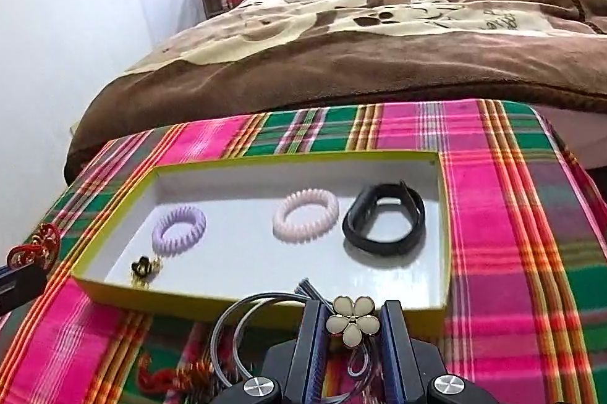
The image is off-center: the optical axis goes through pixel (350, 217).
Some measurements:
Prompt: What are the coordinates, in centimeters, of the black wristband in a camera-centered frame with axes x right, y down, z forward?
Response: [0.8, -0.3, 27.2]

Prompt: Along the camera axes (x right, y down, z forward), how far is the cream flower from the camera in each direction? Give signed values in centimeters.
Response: [0.1, 3.2, 11.7]

